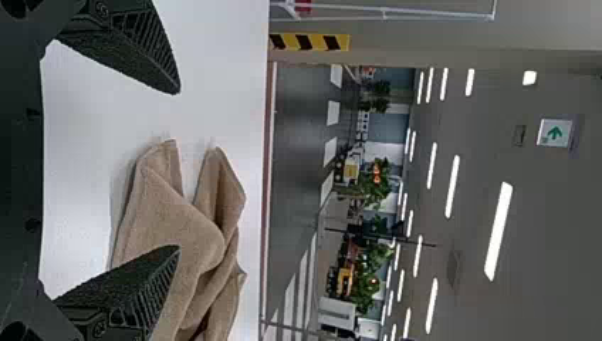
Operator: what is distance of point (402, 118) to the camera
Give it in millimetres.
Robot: 9855 mm
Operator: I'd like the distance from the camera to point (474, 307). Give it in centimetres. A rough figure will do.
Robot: 442 cm
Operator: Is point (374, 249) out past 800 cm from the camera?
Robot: yes
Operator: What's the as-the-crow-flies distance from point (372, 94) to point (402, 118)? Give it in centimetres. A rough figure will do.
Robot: 142 cm
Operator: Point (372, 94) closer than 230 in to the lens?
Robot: no
